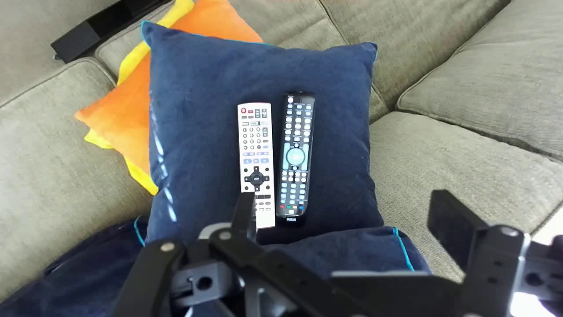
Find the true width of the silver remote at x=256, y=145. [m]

0.050 metres

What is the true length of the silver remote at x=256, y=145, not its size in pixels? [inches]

7.5 inches

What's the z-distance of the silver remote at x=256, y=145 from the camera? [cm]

48.3 centimetres

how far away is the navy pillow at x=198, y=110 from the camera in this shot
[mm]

498 millimetres

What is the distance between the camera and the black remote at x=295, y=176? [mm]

481 millimetres

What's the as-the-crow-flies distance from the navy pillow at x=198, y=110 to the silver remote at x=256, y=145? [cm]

10.7 centimetres

